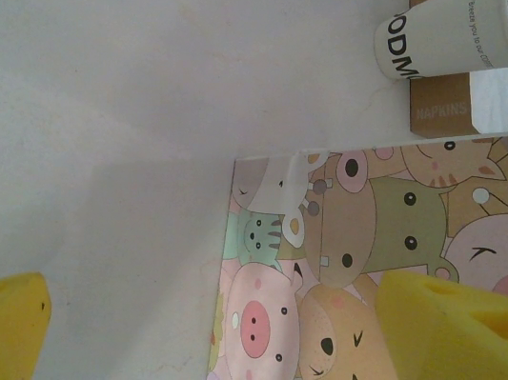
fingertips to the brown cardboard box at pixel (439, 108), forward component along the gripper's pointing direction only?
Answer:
Around 0.293m
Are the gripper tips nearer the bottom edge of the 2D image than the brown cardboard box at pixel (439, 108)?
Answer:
Yes
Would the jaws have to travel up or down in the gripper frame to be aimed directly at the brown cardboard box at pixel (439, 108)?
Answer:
Down
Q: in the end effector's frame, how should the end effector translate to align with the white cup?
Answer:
Right 0.202m, up 0.028m
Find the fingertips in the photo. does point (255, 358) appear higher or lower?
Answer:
Lower
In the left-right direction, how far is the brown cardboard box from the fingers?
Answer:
Right 0.235m
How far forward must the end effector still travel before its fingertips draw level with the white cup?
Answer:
Around 0.249m
